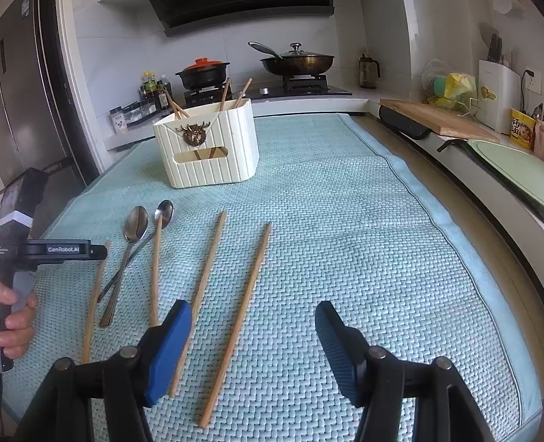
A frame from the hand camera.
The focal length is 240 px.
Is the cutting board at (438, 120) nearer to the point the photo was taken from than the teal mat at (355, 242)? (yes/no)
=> no
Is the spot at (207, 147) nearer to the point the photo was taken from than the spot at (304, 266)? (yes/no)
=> no
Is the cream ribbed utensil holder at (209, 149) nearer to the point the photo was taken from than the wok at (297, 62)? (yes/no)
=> yes
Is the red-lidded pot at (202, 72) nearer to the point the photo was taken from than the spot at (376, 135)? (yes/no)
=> no
